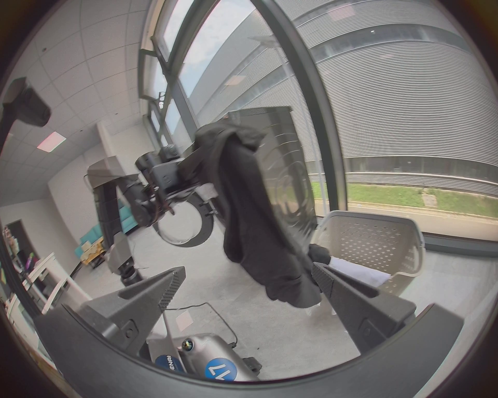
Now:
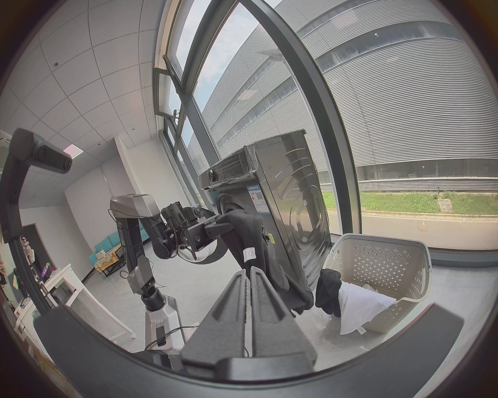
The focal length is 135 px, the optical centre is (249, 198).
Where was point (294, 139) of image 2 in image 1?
[279, 113]
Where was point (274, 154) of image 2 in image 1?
[259, 125]
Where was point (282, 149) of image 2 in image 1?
[266, 120]
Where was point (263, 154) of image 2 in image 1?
[247, 121]
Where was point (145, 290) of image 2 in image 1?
[123, 270]
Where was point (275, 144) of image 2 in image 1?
[260, 114]
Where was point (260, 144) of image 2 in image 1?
[245, 112]
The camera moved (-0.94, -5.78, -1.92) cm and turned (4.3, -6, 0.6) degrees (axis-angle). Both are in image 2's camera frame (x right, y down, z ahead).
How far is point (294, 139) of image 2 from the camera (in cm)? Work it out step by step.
In image 1: (279, 113)
Lens distortion: too large to triangulate
Depth by eye ≈ 48.5 cm
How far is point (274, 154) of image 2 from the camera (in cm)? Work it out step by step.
In image 1: (259, 125)
Lens distortion: too large to triangulate
Depth by eye ≈ 42.7 cm
